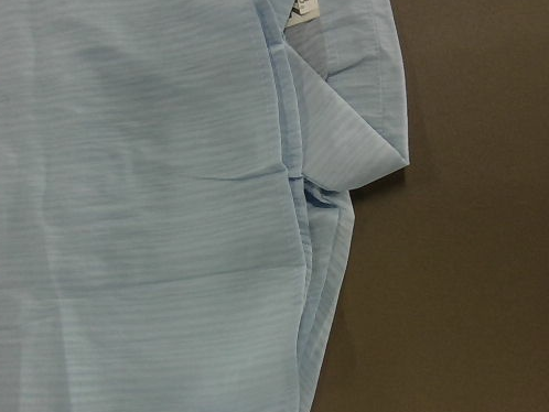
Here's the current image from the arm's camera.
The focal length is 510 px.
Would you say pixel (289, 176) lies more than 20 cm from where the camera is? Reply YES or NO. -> YES
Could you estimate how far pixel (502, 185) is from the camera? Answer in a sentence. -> The distance from the camera to pixel (502, 185) comes out to 28 cm.
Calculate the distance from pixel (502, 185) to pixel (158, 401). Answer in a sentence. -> Taking depth into account, pixel (502, 185) and pixel (158, 401) are 23 cm apart.
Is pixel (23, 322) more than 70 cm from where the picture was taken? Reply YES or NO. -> NO
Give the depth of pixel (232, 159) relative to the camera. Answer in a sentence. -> The distance from the camera to pixel (232, 159) is 31 cm.
